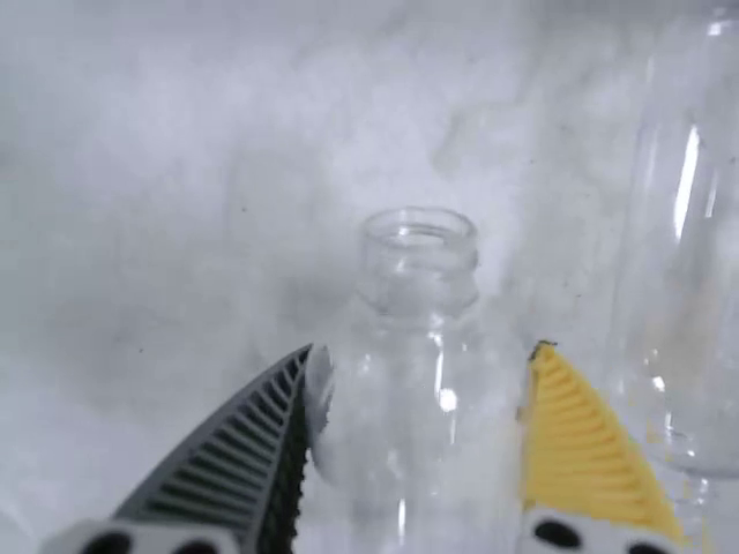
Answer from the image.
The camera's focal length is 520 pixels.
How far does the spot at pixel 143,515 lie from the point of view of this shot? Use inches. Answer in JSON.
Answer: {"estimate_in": 3.1}
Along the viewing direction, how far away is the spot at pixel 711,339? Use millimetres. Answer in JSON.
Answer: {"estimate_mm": 148}
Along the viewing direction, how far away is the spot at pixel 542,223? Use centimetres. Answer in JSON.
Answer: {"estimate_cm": 13.8}
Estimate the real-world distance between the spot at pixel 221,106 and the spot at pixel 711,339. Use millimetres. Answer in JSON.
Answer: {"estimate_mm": 148}
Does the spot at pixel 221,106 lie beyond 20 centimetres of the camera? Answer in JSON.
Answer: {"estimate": false}
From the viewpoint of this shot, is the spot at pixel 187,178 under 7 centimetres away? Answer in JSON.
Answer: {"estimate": false}
